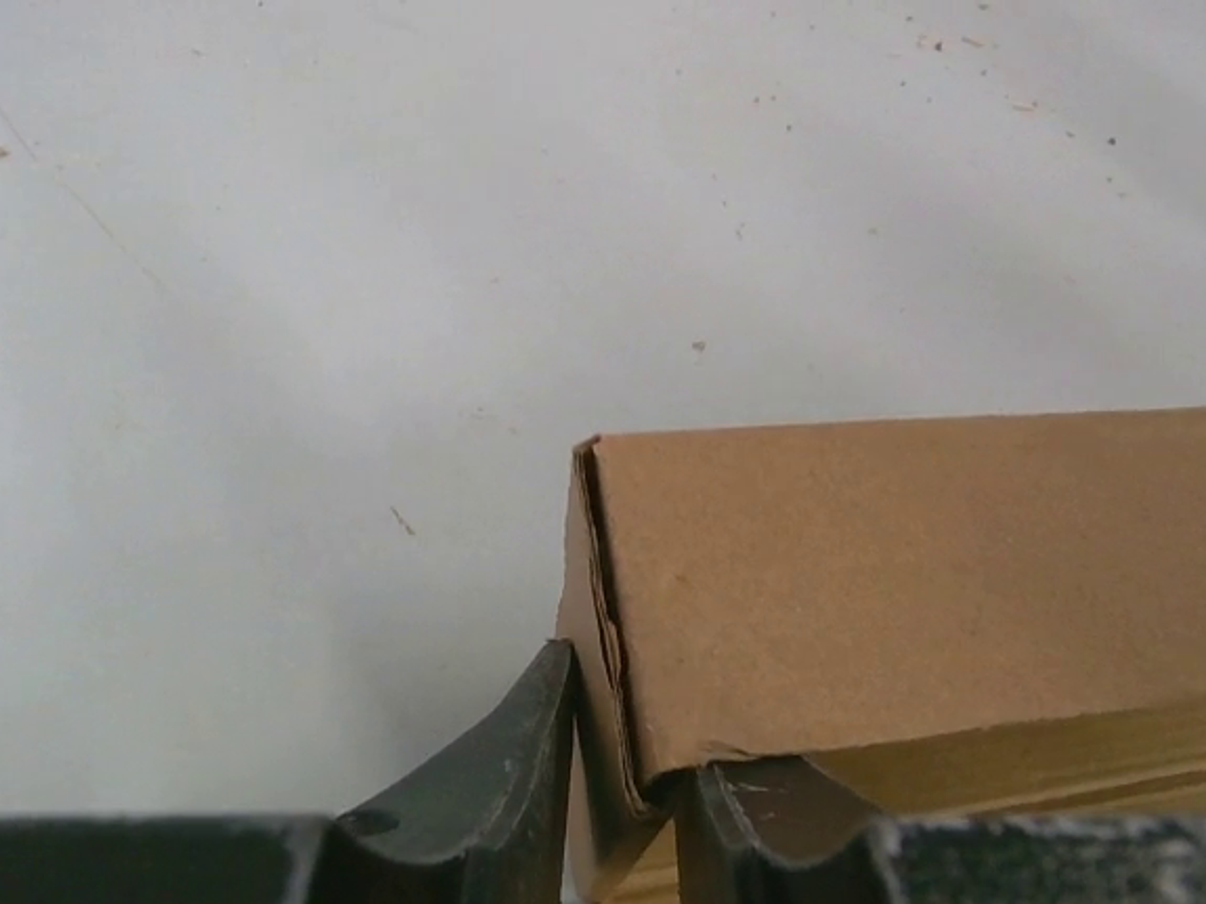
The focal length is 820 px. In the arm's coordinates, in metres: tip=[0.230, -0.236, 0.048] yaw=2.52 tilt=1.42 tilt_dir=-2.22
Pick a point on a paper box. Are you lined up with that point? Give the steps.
Paper box: pixel (940, 567)
Going straight down, the gripper lands at: (621, 607)
Offset right in the picture ≈ 0.038 m
Offset up in the picture ≈ -0.012 m (measured in the arm's xy plane; from this camera angle, the point appears above the landing spot)
Picture right, in the arm's axes = (cos(yaw), sin(yaw)) = (cos(2.52), sin(2.52)) = (-0.813, 0.582)
Picture up, in the arm's axes = (-sin(yaw), cos(yaw)) = (-0.582, -0.813)
Move = offset right * picture right + offset up * picture up = 0.038 * (-0.813, 0.582) + (-0.012) * (-0.582, -0.813) = (-0.024, 0.032) m
New position = tip + move = (0.230, -0.236) + (-0.024, 0.032) = (0.206, -0.204) m
Distance to move = sqrt((-0.024)^2 + 0.032^2) = 0.040 m
Lined up (within 0.02 m)? 0.040 >= 0.02, so no
